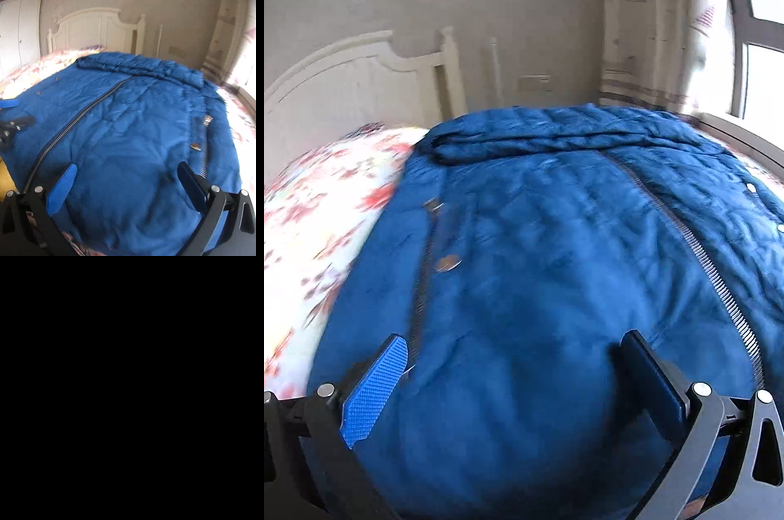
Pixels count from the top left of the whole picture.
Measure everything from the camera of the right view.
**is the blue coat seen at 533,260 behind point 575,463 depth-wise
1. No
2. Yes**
2

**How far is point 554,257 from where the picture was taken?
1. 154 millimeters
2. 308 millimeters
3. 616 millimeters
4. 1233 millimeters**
1

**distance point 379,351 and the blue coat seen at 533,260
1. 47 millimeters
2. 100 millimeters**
2

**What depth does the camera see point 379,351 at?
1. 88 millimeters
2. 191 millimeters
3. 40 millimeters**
1

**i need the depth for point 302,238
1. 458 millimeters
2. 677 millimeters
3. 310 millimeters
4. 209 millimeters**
4

